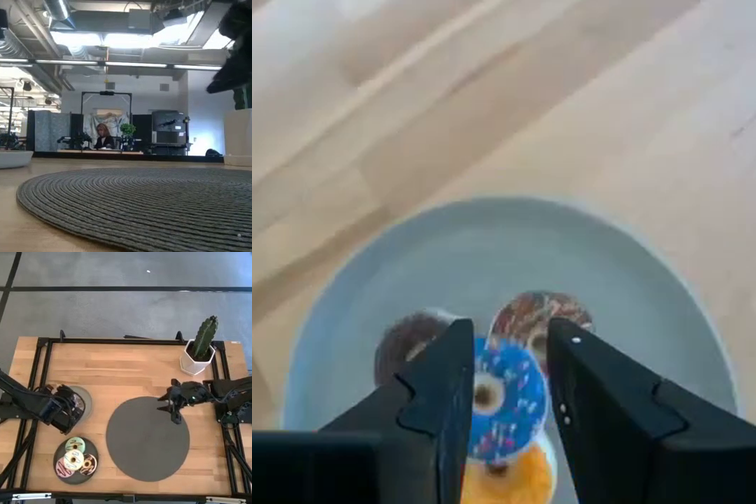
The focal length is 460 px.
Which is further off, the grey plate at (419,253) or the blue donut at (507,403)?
The grey plate is the more distant one.
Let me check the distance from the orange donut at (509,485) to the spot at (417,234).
Somewhere around 12.2 cm.
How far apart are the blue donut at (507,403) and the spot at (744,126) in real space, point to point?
I'd say 19.4 cm.
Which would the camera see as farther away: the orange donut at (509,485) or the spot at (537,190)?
The farther one is the spot at (537,190).
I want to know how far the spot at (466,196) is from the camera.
25.5 cm or so.
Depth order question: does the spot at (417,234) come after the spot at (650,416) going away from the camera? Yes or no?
yes
